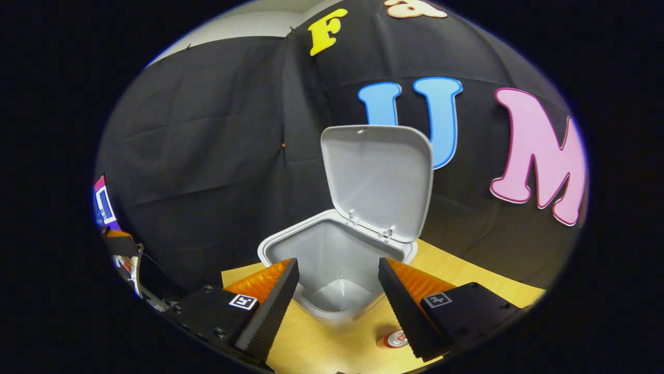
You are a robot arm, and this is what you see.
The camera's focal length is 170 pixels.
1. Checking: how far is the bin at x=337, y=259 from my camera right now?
42.1 cm
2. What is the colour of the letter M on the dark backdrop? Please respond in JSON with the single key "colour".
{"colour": "pink"}
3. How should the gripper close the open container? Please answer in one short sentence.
It should push the raised lid gently forward and down from behind until it rests on the rim.
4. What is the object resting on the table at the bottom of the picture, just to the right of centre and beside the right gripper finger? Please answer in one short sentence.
It is a red can lying on its side.
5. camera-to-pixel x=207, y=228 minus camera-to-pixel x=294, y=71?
15.1 cm
